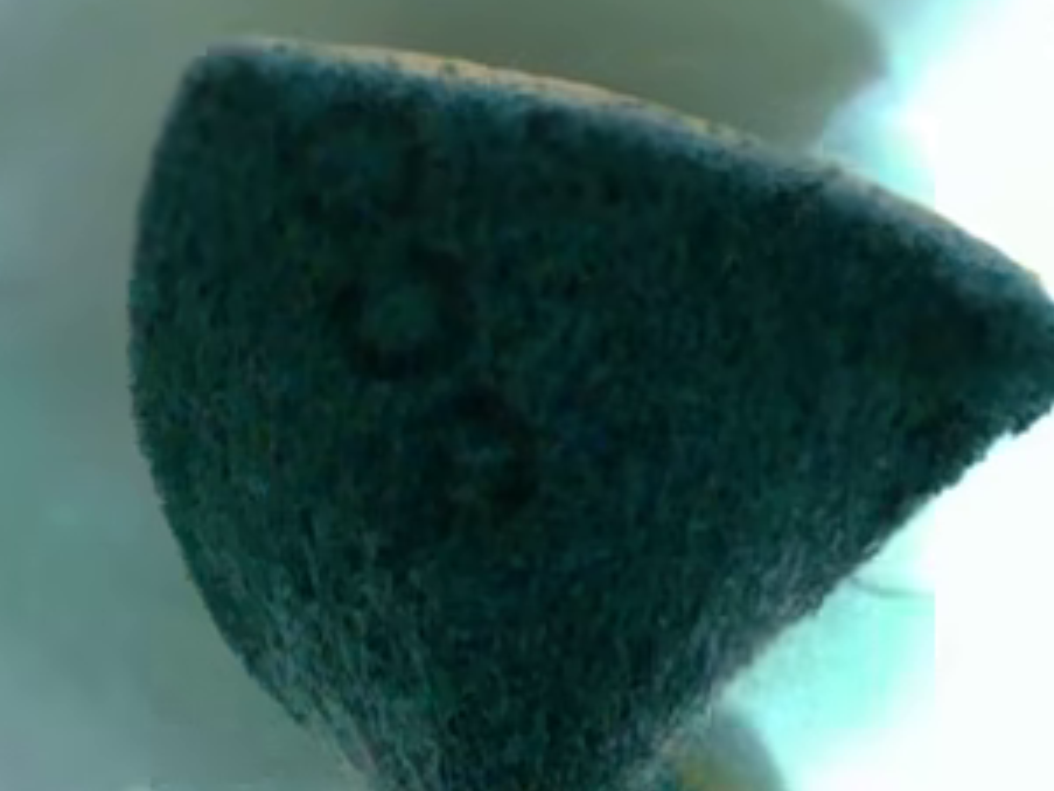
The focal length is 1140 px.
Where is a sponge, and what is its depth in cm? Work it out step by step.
Position in the image: (569, 358)
Endpoints: (152, 171), (731, 674)
Size in pixels = sqrt((731 - 152)^2 + (674 - 171)^2) = 767 px
Actual size: about 5.3 cm
Depth = focal length * actual size / size in pixels = 1140 * 5.3 / 767 = 7.9 cm
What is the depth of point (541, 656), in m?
0.075
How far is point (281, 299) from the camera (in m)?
0.077
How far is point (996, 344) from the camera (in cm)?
7.3
